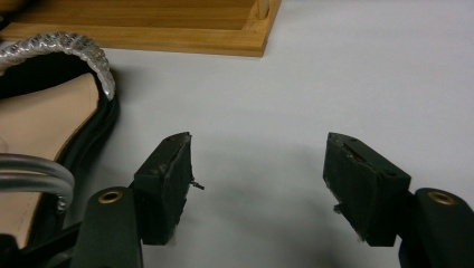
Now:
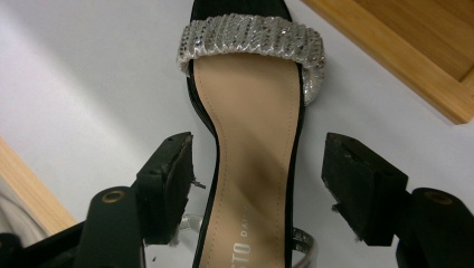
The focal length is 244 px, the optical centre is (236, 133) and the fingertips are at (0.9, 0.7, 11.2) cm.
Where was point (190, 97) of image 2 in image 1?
out of view
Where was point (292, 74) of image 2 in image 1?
[88, 81]
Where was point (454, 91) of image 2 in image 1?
[239, 35]
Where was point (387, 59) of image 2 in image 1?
[177, 43]
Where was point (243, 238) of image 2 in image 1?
out of view
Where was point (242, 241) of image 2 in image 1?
out of view
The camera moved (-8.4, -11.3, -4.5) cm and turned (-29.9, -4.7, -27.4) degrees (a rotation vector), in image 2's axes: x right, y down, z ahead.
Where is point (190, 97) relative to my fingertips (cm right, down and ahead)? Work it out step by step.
Same point in image 1: out of view, so can't triangulate
Depth ≈ 18.3 cm
Right of the camera = (x − centre x) × depth / focal length = (190 − 236) × 18.3 / 244 = -3.5 cm
Down from the camera = (y − centre y) × depth / focal length = (97 − 133) × 18.3 / 244 = -2.7 cm
Offset = (right, down, depth) − fingertips = (-3.5, -2.7, 18.3) − (0.9, 0.7, 11.2) = (-4.4, -3.4, 7.1) cm
Is that point where the fingertips would close? no
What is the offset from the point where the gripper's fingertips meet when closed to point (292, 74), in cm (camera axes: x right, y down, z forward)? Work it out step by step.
Same point in image 1: (88, 81)
Lens distortion: small
Corrected for the turn = (88, 81) rotated by (29.9, 4.7, 27.4) degrees = (151, -167)
Parallax in y = -167 − 74 = -241 px
Pixels from centre = -167 − 133 = -300 px
Depth = (focal length × move down − pixels from centre × move ahead) / parallax = (244 × (-11.3) − (-300) × (-4.5)) / (-241) = (-2757.2 − 1350) / (-241) = -4107.2 / (-241) = 17.0 cm
Right of the camera = (x − centre x) × depth / focal length = (292 − 236) × 17.0 / 244 = 3.9 cm
Down from the camera = (y − centre y) × depth / focal length = (74 − 133) × 17.0 / 244 = -4.1 cm
Offset = (right, down, depth) − fingertips = (3.9, -4.1, 17.0) − (0.9, 0.7, 11.2) = (3.0, -4.8, 5.8) cm
Is that point where the fingertips would close? no
